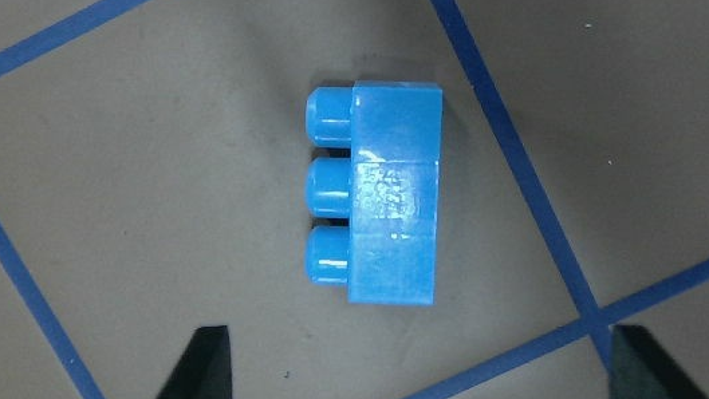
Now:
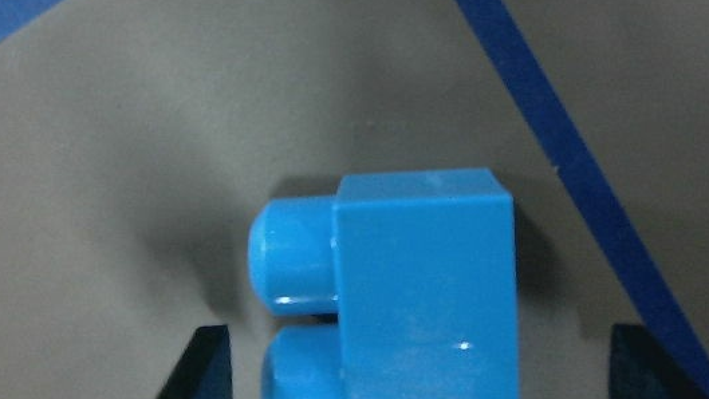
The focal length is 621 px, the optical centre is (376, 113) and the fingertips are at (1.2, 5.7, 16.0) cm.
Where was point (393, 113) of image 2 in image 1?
[386, 48]
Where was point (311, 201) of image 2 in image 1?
[341, 89]
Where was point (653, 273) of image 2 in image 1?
[520, 147]
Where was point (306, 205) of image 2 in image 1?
[338, 90]
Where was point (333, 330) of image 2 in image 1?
[345, 158]
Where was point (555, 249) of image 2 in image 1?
[468, 130]
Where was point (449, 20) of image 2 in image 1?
out of view
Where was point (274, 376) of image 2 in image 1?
[314, 177]
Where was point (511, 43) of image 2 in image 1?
[453, 15]
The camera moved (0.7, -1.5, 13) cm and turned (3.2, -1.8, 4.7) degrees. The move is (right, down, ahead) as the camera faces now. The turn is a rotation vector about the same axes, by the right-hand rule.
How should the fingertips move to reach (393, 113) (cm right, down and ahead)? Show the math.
Same point in image 1: (386, 48)
Lens distortion: small
Without the rotation = (386, 48) rotated by (-3.2, 1.8, -4.7) degrees = (402, 81)
Shift in y = 81 − 113 = -32 px
Pixels from centre = 81 − 113 = -32 px
Depth = (focal length × move down − pixels from centre × move ahead) / shift = (621 × (-1.5) − (-32) × 13) / (-32) = (-931.5 − (-416)) / (-32) = -515.5 / (-32) = 16.1 cm
Right of the camera = (x − centre x) × depth / focal length = (393 − 376) × 16.1 / 621 = 0.4 cm
Down from the camera = (y − centre y) × depth / focal length = (113 − 113) × 16.1 / 621 = 0.0 cm
From the fingertips = (right, down, depth) − fingertips = (0.4, 0.0, 16.1) − (1.2, 5.7, 16.0) = (-0.8, -5.7, 0.1) cm
Between the fingers? no
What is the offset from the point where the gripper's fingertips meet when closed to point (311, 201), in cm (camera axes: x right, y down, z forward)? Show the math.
Same point in image 1: (341, 89)
Lens distortion: small
Without the rotation = (341, 89) rotated by (-3.2, 1.8, -4.7) degrees = (360, 126)
Shift in y = 126 − 201 = -75 px
Pixels from centre = 126 − 113 = 13 px
Depth = (focal length × move down − pixels from centre × move ahead) / shift = (621 × (-1.5) − 13 × 13) / (-75) = (-931.5 − 169) / (-75) = -1100.5 / (-75) = 14.7 cm
Right of the camera = (x − centre x) × depth / focal length = (311 − 376) × 14.7 / 621 = -1.5 cm
Down from the camera = (y − centre y) × depth / focal length = (201 − 113) × 14.7 / 621 = 2.1 cm
From the fingertips = (right, down, depth) − fingertips = (-1.5, 2.1, 14.7) − (1.2, 5.7, 16.0) = (-2.7, -3.6, -1.3) cm
Between the fingers? no
